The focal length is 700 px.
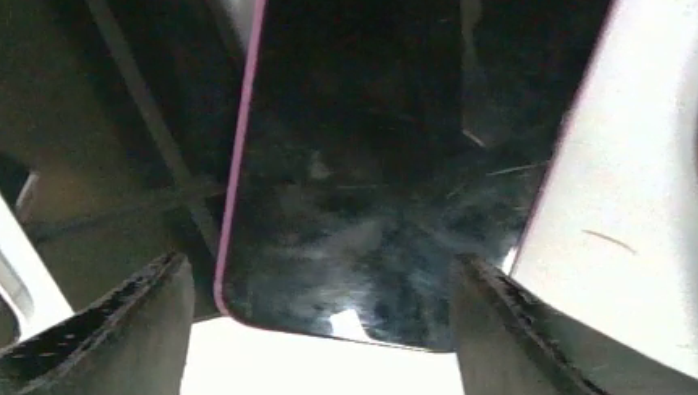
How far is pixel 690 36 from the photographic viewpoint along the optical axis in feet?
0.499

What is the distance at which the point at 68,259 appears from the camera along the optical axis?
0.602 feet

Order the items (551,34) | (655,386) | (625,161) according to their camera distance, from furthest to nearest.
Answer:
(625,161) → (551,34) → (655,386)

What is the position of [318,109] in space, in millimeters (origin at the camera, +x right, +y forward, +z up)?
(-7, 153, 19)

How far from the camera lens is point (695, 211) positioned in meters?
0.174

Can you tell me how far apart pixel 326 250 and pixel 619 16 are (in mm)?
84

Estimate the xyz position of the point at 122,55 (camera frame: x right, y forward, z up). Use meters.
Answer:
(-0.051, 0.154, 0.032)

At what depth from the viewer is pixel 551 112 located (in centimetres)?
15.2

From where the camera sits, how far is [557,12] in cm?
14.3

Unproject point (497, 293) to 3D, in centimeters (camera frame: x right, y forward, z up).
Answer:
(2.5, 11.8, -1.6)

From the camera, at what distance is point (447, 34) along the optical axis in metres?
0.146

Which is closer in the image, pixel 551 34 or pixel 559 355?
pixel 559 355

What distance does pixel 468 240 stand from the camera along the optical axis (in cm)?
16.8

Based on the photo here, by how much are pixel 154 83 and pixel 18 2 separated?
0.034 meters

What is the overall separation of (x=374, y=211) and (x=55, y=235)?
84mm

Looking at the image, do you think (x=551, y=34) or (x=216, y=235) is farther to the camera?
(x=216, y=235)

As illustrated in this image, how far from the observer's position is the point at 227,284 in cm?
17.4

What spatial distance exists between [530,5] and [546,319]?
0.069 meters

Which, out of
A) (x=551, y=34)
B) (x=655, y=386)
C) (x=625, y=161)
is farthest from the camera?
(x=625, y=161)

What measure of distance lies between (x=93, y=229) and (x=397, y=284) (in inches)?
3.12

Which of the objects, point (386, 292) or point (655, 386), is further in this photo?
point (386, 292)

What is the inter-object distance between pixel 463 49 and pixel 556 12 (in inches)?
0.78

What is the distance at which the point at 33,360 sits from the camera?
8.9cm
